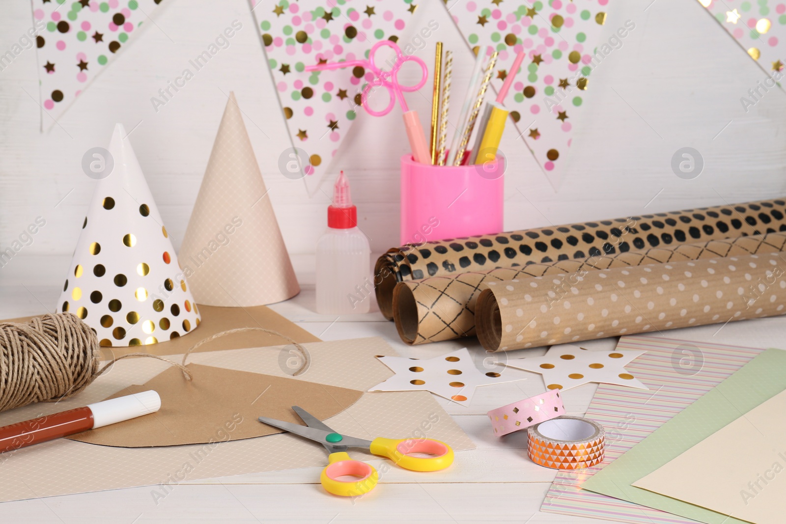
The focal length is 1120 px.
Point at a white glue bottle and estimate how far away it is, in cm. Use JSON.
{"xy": [344, 259], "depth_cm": 94.9}
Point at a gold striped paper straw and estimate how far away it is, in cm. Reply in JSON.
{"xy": [435, 101], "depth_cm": 98.1}
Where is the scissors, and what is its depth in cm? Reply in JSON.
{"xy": [374, 446], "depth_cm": 70.3}
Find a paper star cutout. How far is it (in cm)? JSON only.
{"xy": [442, 375], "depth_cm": 81.6}
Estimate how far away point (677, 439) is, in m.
0.718
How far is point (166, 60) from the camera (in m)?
1.035
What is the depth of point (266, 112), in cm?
105.6
